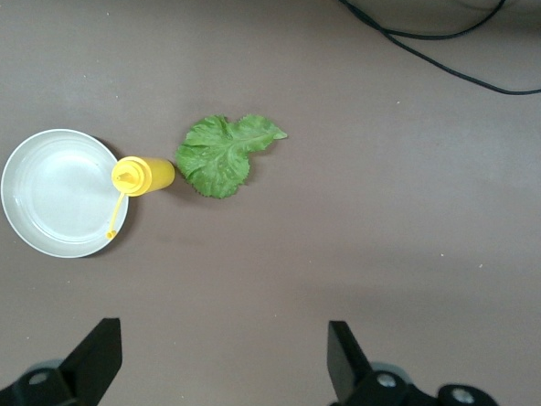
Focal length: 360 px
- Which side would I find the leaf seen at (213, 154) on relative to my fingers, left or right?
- Left.
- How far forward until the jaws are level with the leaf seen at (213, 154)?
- 38.8 cm.
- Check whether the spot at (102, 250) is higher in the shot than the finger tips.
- Yes.
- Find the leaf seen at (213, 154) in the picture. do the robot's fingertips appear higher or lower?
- Lower.
